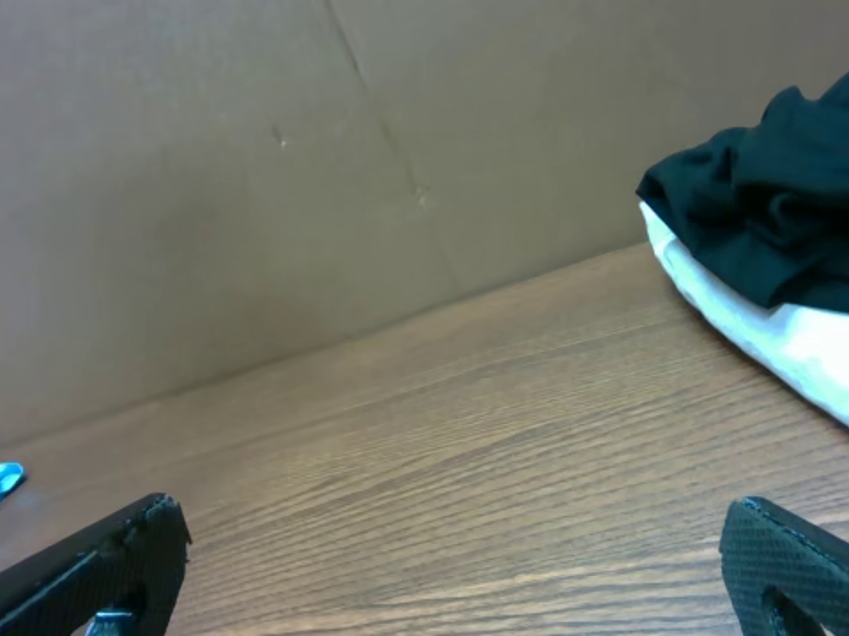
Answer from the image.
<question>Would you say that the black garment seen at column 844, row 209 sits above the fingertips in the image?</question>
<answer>yes</answer>
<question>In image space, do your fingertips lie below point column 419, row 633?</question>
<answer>no</answer>
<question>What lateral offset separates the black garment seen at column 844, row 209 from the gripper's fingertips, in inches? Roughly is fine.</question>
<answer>8 right</answer>
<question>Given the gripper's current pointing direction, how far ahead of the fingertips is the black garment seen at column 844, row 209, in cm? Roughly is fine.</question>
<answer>21</answer>
